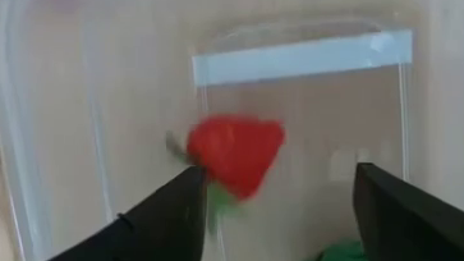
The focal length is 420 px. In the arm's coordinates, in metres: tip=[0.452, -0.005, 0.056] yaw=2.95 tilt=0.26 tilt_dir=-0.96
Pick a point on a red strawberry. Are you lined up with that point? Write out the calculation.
Red strawberry: pixel (233, 141)
Where the gripper would land: (293, 133)
Offset right in the image ≈ -0.022 m
Offset up in the image ≈ -0.001 m
Image right, in the arm's axes = (cos(yaw), sin(yaw)) = (cos(2.95), sin(2.95)) = (-0.982, 0.190)
Image up, in the arm's axes = (-sin(yaw), cos(yaw)) = (-0.190, -0.982)
Move = offset right × image right + offset up × image up = -0.022 × (-0.982, 0.190) + (-0.001) × (-0.190, -0.982) = (0.022, -0.003) m
Target = tip + move = (0.452, -0.005) + (0.022, -0.003) = (0.474, -0.008) m
Distance to move = √(0.022² + (-0.003)²) = 0.022 m
Lined up (within 0.02 m)? 0.022 ≥ 0.02, so no
